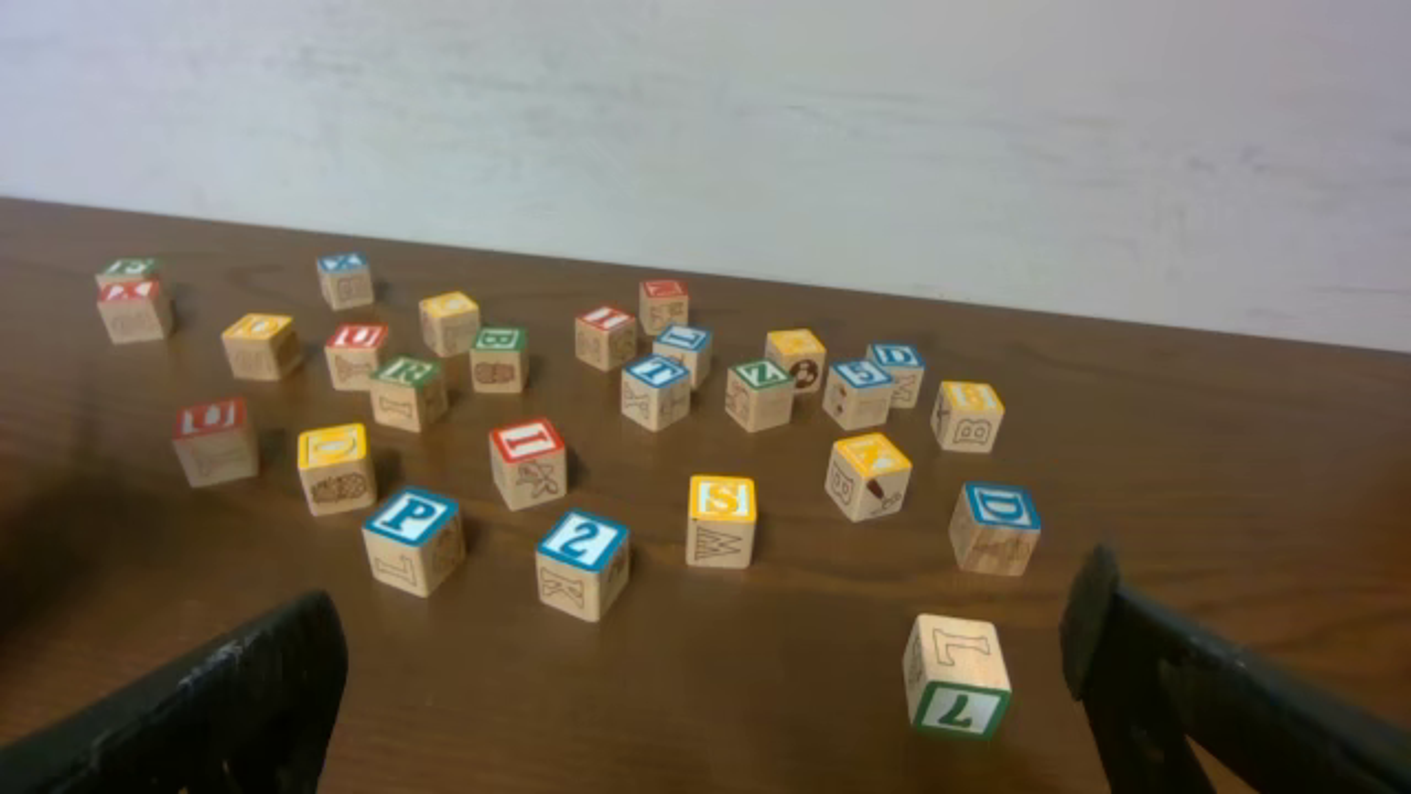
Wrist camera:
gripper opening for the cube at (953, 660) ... 4 centimetres
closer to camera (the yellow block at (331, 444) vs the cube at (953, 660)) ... The cube
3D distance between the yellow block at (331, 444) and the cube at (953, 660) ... 29 centimetres
